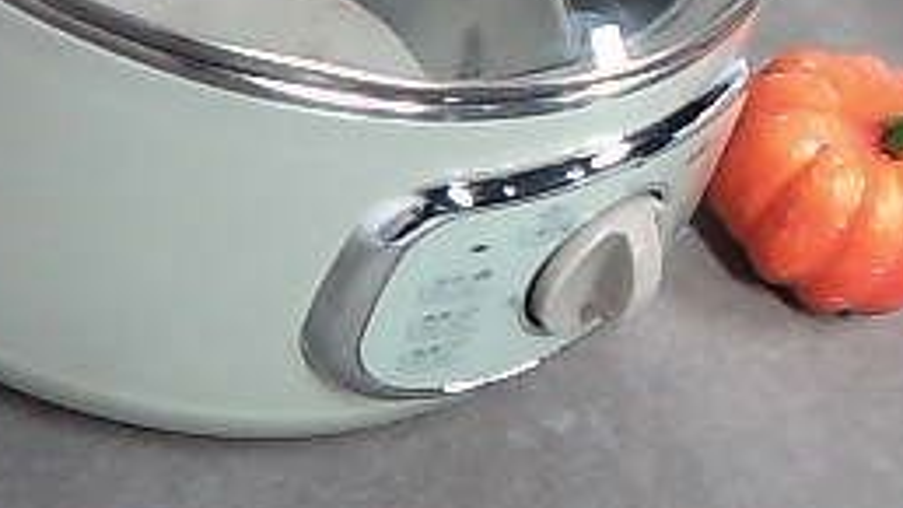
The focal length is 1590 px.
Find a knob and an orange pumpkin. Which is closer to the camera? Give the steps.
Knob: at (600, 278), depth ~ 34.7 cm
Orange pumpkin: at (848, 190), depth ~ 46.3 cm
Compare the depths: 34.7 < 46.3
Answer: knob
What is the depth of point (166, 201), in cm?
30.8
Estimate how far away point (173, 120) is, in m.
0.293
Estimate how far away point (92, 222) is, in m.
0.315
